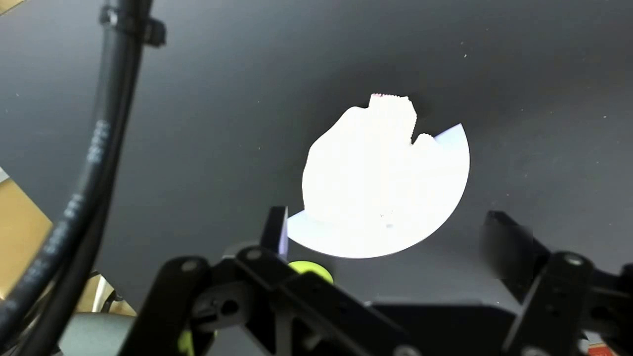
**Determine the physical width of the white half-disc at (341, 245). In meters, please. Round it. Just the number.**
0.19

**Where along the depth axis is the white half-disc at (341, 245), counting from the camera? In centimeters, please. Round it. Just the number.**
49

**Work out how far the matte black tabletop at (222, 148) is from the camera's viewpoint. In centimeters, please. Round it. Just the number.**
43

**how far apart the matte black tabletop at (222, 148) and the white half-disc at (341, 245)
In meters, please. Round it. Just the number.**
0.20

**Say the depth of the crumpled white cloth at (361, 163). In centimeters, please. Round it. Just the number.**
42

